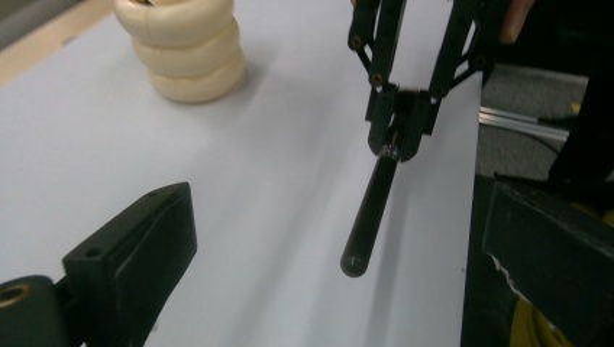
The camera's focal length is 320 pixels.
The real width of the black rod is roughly 1 centimetre.
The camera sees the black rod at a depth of 15 centimetres.
